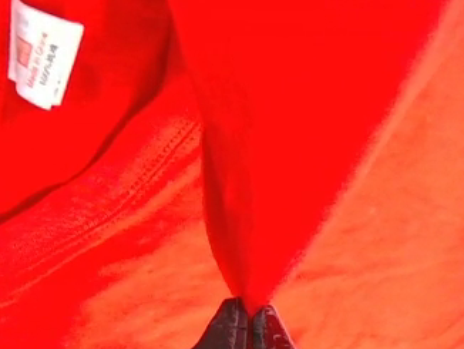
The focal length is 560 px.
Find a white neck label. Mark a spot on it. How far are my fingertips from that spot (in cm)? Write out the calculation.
Where the fingertips would meet: pixel (251, 313), depth: about 14.9 cm
White neck label: pixel (44, 50), depth: about 16.5 cm
Forward = object depth - fingertip depth = 16.5 - 14.9 = 1.6 cm
Right of the fingertips: about -6.2 cm
Down from the fingertips: about -7.6 cm
Straight-line distance = sqrt(forward^2 + right^2 + down^2) = sqrt(1.6^2 + (-6.2)^2 + (-7.6)^2) = 9.9 cm
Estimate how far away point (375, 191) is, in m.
0.296
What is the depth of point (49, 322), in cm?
22.2
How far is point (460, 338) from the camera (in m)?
0.422
